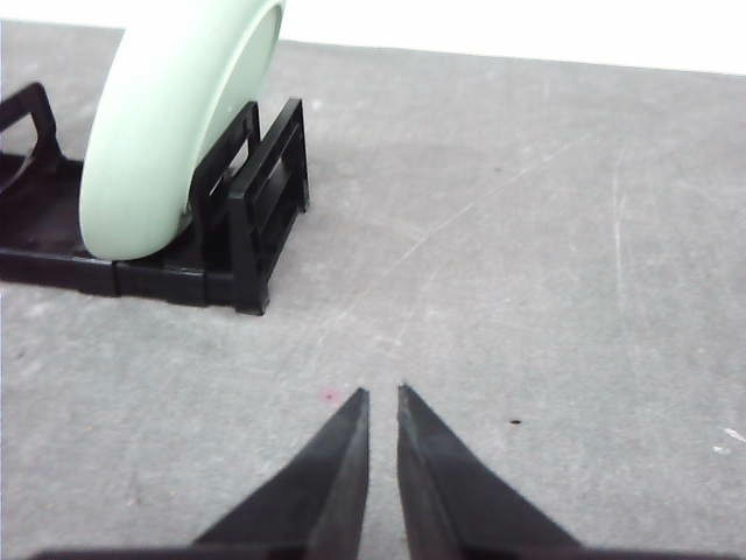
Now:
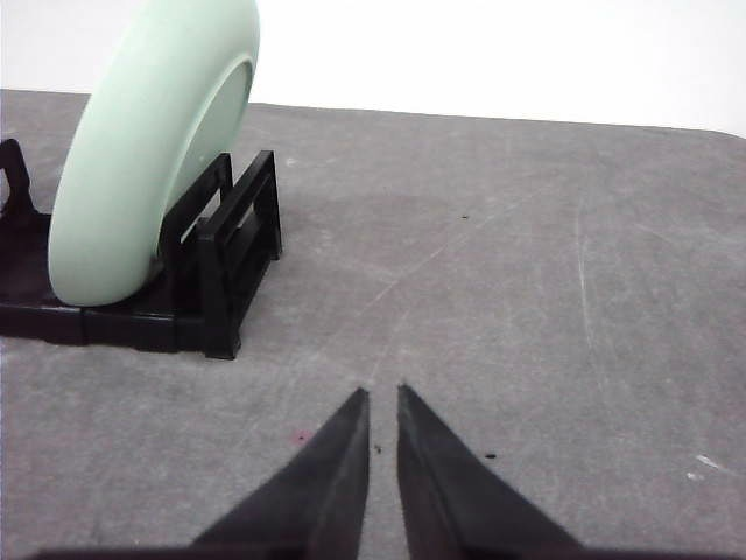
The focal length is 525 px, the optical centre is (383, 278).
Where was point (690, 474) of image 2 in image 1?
[717, 447]
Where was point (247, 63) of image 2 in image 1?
[277, 7]
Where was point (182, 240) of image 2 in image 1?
[211, 193]
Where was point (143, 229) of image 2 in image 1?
[173, 187]
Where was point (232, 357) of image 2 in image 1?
[261, 313]
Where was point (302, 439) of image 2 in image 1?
[329, 399]
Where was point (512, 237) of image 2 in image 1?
[546, 192]
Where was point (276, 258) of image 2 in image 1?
[304, 211]
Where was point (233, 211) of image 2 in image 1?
[262, 167]
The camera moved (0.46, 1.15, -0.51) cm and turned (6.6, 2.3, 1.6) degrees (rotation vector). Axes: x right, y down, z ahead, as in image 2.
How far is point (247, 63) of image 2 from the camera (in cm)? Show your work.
In image 1: (277, 7)
Lens distortion: small
Without the rotation = (277, 7) rotated by (-6.6, -2.3, -1.6) degrees = (254, 81)
Shift in y = 81 − 63 = 18 px
Pixels from centre = 81 − 278 = -197 px
Depth = (focal length × move down − pixels from centre × move ahead) ÷ shift = (525 × 1.15 − (-197) × (-0.51)) ÷ 18 = (603.75 − 100.47) ÷ 18 = 503.28 ÷ 18 = 28.0 cm
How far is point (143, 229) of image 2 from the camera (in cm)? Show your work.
In image 1: (173, 187)
Lens distortion: small
Without the rotation = (173, 187) rotated by (-6.6, -2.3, -1.6) degrees = (149, 254)
Shift in y = 254 − 229 = 25 px
Pixels from centre = 254 − 278 = -24 px
Depth = (focal length × move down − pixels from centre × move ahead) ÷ shift = (525 × 1.15 − (-24) × (-0.51)) ÷ 25 = (603.75 − 12.24) ÷ 25 = 591.51 ÷ 25 = 23.7 cm
